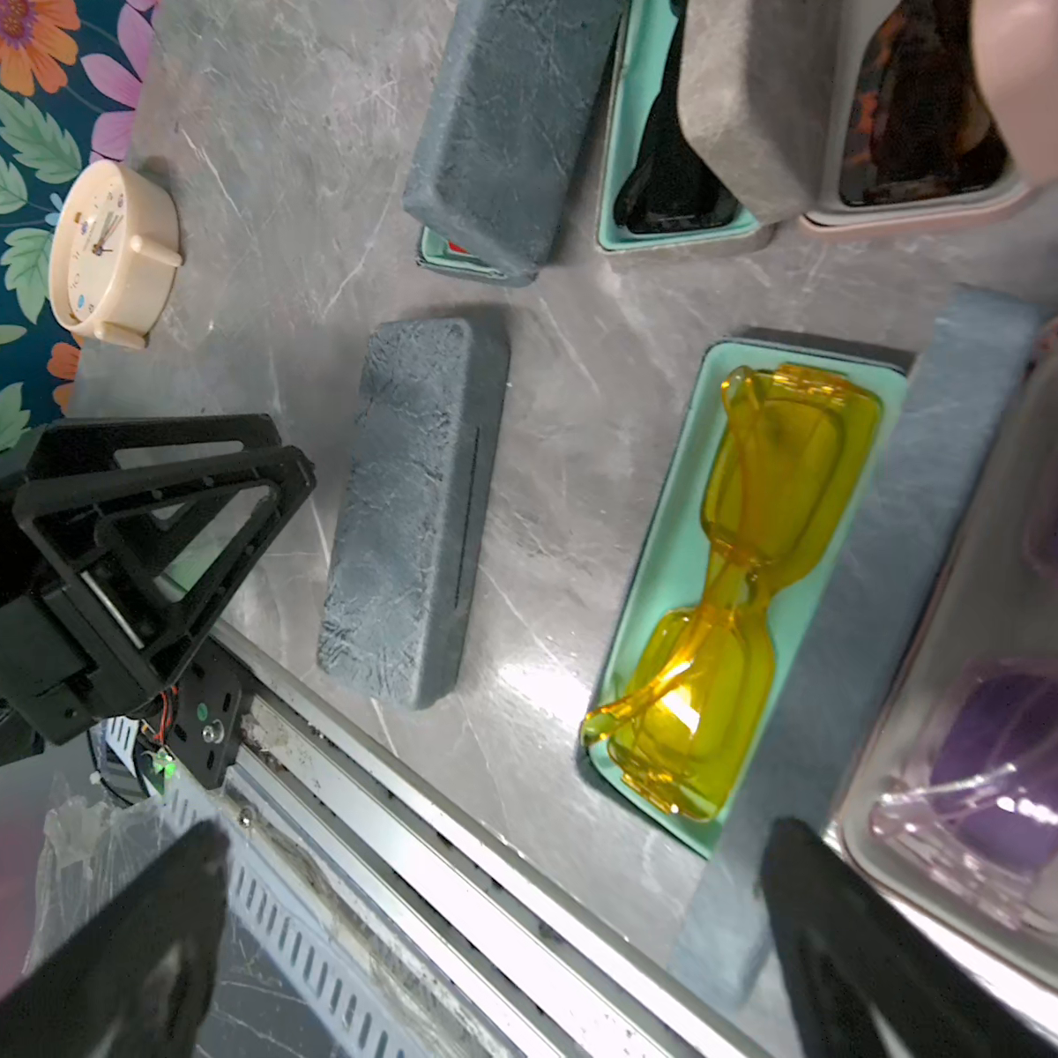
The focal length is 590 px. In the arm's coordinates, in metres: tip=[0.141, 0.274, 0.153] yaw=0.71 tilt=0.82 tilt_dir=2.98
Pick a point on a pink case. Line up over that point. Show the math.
Pink case: at (954, 659)
Spot straight below the gripper: (693, 724)
Gap right in the image ≈ 0.073 m
Gap up in the image ≈ 0.023 m
Image right, in the arm's axes = (cos(yaw), sin(yaw)) = (cos(0.71), sin(0.71)) = (0.758, 0.652)
Image up, in the arm's axes = (-sin(yaw), cos(yaw)) = (-0.652, 0.758)
Move = gap right × image right + gap up × image up = 0.073 × (0.758, 0.652) + 0.023 × (-0.652, 0.758) = (0.040, 0.065) m
Goal = tip + move = (0.141, 0.274) + (0.040, 0.065) = (0.181, 0.339) m
Length of the move = √(0.040² + 0.065²) = 0.076 m
Lined up already (within 0.02 m)? 0.076 ≥ 0.02, so no
